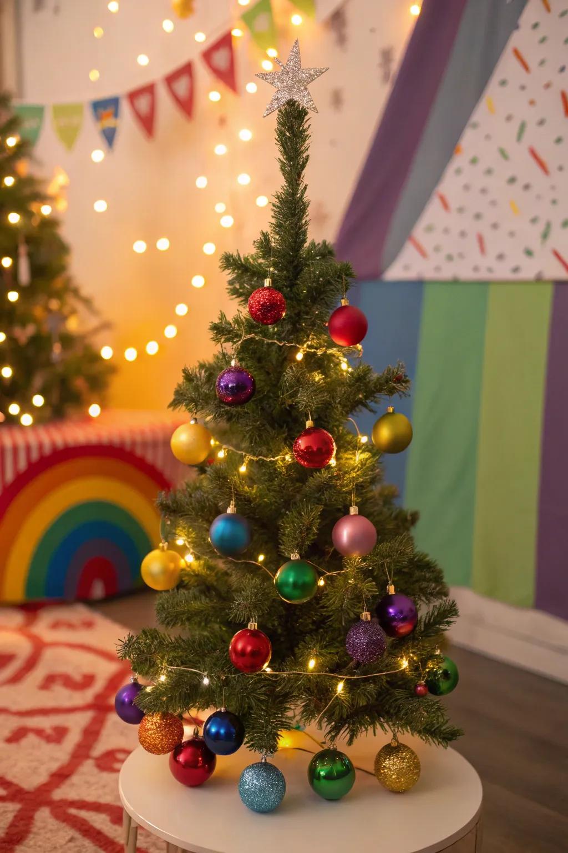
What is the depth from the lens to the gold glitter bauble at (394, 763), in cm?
117.1
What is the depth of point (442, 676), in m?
1.266
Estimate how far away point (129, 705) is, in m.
1.285
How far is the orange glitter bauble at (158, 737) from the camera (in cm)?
121.2
